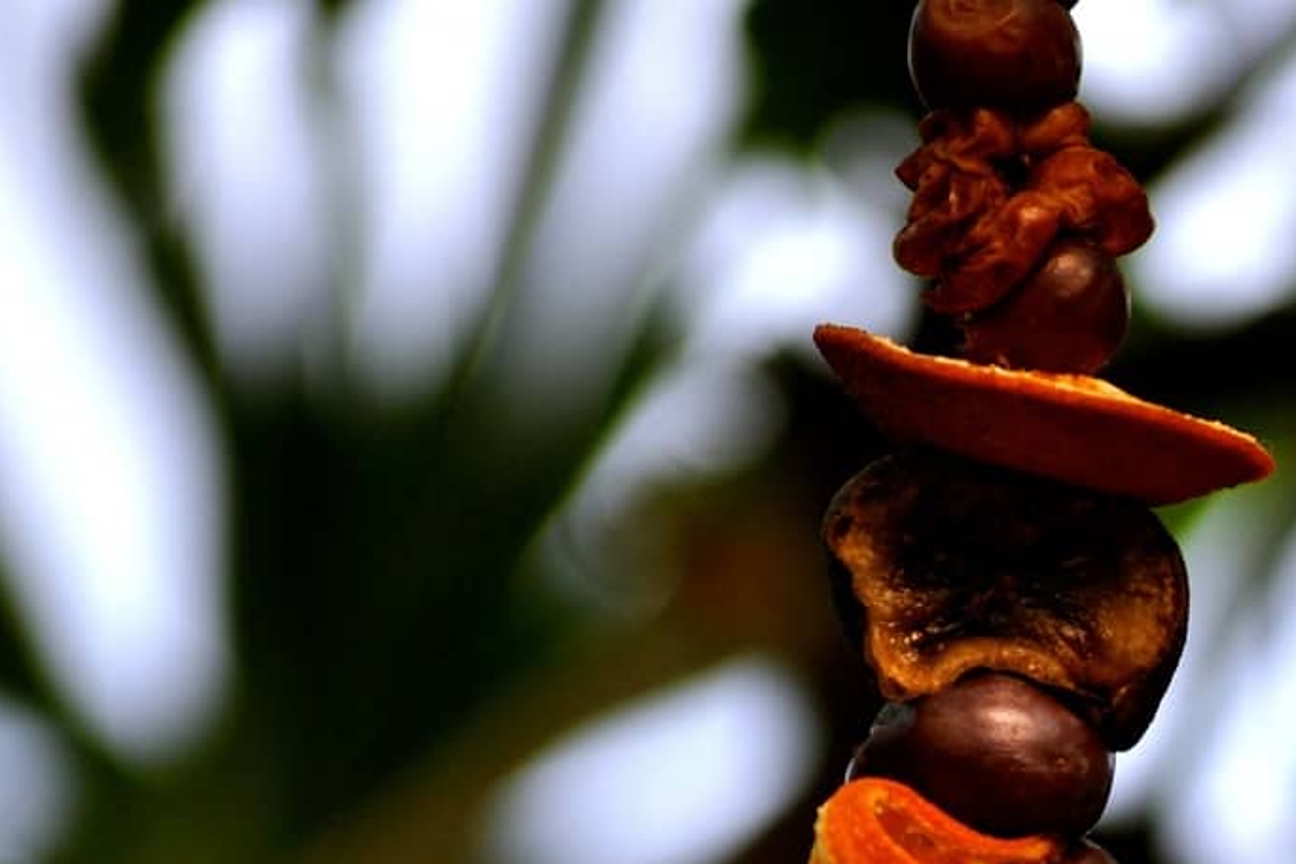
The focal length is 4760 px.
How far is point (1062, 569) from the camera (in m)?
0.545
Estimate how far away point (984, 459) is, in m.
0.536
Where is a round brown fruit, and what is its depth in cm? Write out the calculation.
Location: (993, 756)
Endpoints: (868, 732), (1109, 779)
Apparent size = sqrt((1109 - 868)^2 + (779 - 732)^2) = 246 px
Actual size: about 2.7 cm
Distance = focal length * actual size / apparent size = 4760 * 2.7 / 246 = 52.2 cm
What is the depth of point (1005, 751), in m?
0.533
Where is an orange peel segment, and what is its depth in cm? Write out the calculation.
Location: (1041, 423)
Endpoints: (817, 349), (1266, 476)
Apparent size = sqrt((1266 - 817)^2 + (476 - 349)^2) = 467 px
Actual size: about 5.1 cm
Distance = focal length * actual size / apparent size = 4760 * 5.1 / 467 = 52.0 cm
